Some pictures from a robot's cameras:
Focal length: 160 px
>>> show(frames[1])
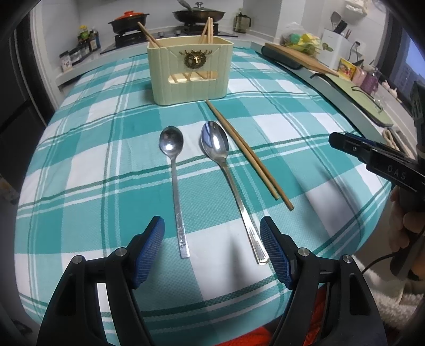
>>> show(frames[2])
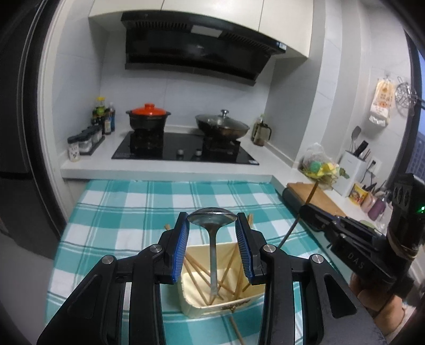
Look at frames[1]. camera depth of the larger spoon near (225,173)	21.4 centimetres
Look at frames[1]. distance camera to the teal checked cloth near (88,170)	20.5 centimetres
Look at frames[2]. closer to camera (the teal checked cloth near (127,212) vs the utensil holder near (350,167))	The teal checked cloth
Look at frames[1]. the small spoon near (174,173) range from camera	21.2 centimetres
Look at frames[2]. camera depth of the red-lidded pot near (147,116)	72.9 centimetres
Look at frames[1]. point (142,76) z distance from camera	40.1 centimetres
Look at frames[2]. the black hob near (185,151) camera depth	84.0 centimetres
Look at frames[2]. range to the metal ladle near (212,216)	10.9 centimetres
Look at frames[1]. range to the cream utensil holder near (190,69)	25.1 centimetres
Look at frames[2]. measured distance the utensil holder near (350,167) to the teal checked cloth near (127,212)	110.9 centimetres
